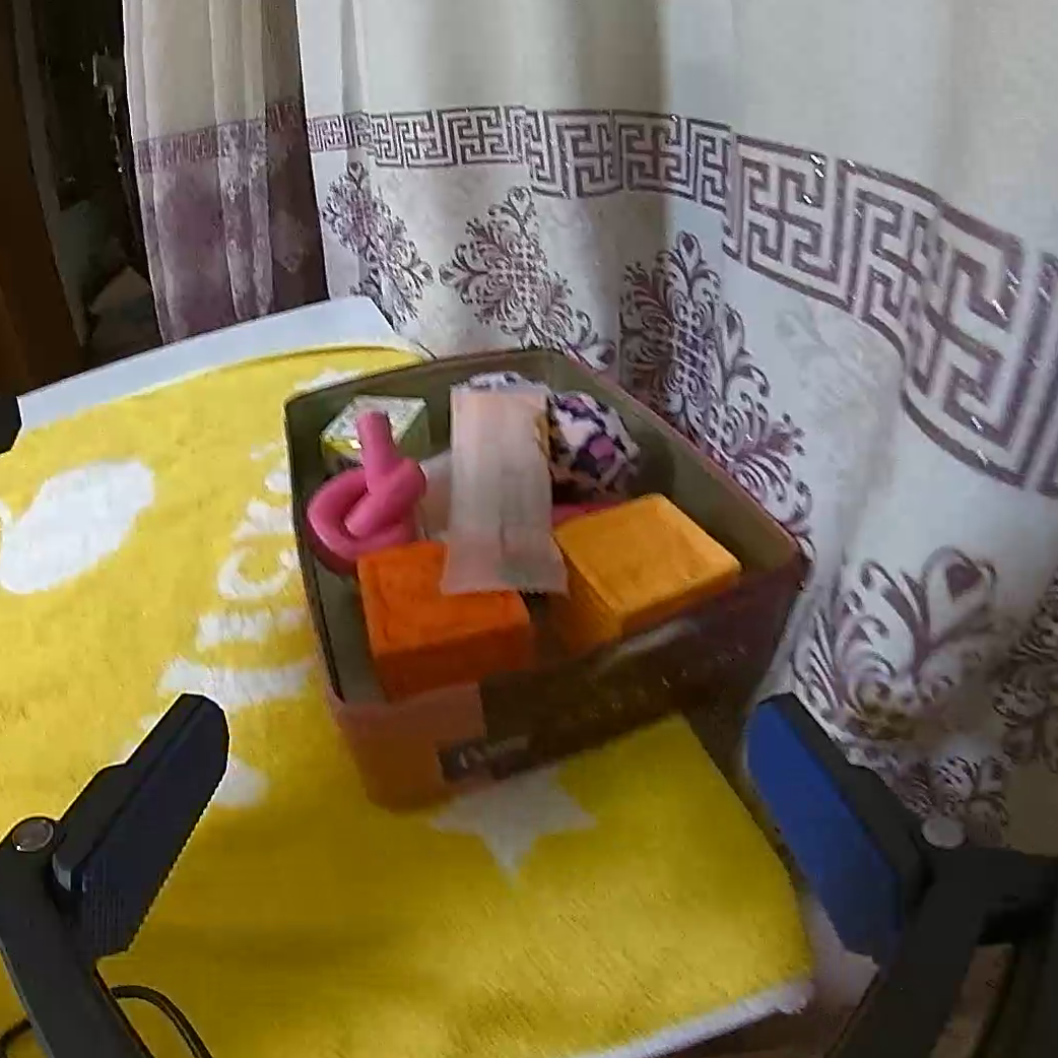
If the orange foam block @ x=443, y=624 is handed over to where the yellow-orange block @ x=641, y=567 sits, which way does it travel in the image, left or right?
Answer:
right
In the camera's view, which way would the knotted pink rubber tube need to slide to line up with the yellow-orange block @ x=641, y=567: left or right?
Answer:
right
